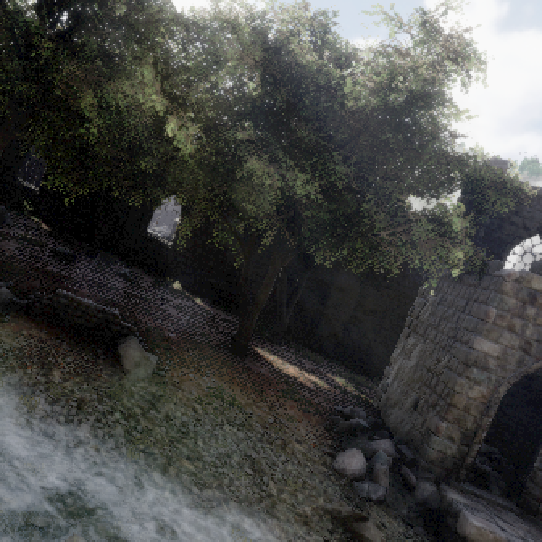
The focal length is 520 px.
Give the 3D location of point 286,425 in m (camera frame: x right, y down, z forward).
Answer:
(0.30, 4.24, 14.99)

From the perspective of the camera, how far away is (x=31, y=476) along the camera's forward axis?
29.1 feet

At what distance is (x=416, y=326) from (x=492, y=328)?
4782 millimetres

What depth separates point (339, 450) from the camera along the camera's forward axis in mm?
15285

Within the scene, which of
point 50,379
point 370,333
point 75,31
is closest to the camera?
point 50,379

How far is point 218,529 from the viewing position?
10.2 metres

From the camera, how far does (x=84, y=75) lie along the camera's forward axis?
36.6 ft

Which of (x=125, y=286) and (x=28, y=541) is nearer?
(x=28, y=541)

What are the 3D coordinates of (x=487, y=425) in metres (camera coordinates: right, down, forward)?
(5.68, 4.09, 15.51)

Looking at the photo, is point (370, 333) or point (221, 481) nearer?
point (221, 481)

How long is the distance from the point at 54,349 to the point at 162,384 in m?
2.93

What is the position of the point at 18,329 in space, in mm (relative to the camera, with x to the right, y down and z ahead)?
(-6465, 1511, 12462)

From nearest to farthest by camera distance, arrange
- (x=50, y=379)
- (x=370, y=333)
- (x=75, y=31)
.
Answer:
(x=50, y=379), (x=75, y=31), (x=370, y=333)

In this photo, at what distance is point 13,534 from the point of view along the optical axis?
25.2ft

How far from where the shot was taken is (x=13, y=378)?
10.8m

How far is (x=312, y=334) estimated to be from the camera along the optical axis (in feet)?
95.6

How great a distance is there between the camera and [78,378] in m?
12.0

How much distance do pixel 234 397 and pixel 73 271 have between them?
7633mm

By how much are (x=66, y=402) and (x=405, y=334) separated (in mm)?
13324

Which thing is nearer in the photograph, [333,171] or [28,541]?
[28,541]

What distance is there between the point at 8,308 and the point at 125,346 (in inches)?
130

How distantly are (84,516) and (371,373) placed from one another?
22.4 metres

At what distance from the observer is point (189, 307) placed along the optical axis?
22403 mm
